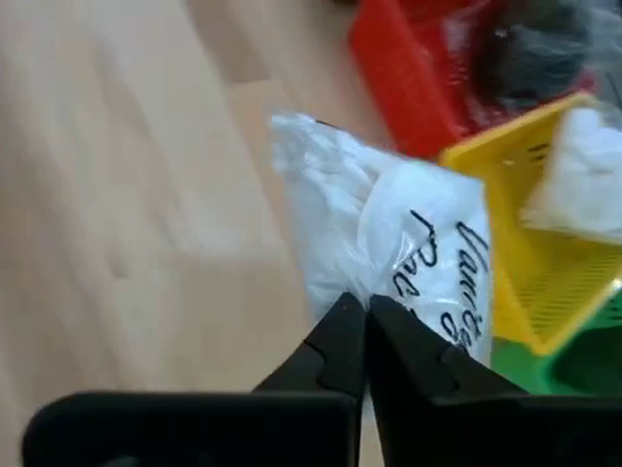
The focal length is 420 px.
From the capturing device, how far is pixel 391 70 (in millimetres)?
242

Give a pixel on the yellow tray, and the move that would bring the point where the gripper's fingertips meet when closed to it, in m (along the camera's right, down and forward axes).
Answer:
[557,260], offset (0.163, 0.000, 0.187)

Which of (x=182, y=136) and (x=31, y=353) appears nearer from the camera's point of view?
(x=31, y=353)

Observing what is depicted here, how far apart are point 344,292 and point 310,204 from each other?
28mm

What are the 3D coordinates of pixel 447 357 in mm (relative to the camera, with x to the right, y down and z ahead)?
(23, 21, 69)

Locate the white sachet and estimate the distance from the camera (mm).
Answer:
[395,253], 109 mm

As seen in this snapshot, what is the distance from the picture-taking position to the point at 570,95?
26.5 cm

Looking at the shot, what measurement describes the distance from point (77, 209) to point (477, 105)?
0.822 ft

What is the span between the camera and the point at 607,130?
0.854 feet

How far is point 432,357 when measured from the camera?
0.07 meters

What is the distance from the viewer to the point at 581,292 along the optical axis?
0.24 meters

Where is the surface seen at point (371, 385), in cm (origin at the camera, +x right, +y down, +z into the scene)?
(1.3, 3.3, 9.1)

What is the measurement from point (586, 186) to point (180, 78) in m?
0.25

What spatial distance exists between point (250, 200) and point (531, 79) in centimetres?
19.4

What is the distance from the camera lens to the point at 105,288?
18.7 centimetres

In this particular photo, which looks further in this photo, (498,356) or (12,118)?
(498,356)

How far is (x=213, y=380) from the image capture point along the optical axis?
196 millimetres

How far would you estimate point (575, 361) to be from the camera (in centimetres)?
26.1

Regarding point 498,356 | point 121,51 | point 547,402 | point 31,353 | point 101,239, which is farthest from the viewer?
point 498,356
